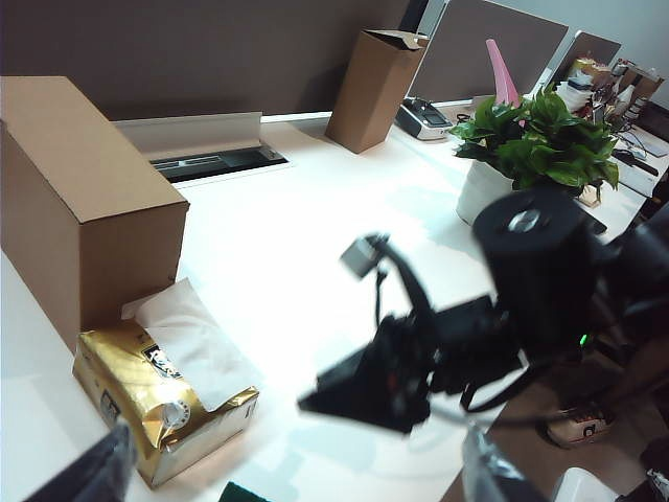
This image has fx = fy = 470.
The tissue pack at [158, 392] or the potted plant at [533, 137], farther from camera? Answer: potted plant
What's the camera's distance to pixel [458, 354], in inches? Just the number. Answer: 12.4
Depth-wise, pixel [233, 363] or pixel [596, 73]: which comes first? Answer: pixel [233, 363]
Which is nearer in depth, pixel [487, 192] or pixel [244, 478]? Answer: pixel [244, 478]
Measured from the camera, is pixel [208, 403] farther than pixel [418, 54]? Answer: no
